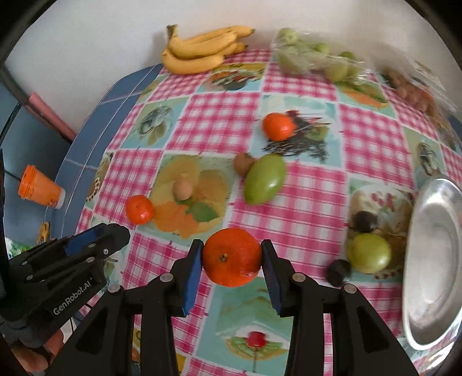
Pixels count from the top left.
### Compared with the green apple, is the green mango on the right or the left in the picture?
Left.

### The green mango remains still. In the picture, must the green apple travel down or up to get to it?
Up.

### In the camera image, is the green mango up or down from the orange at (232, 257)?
Up.

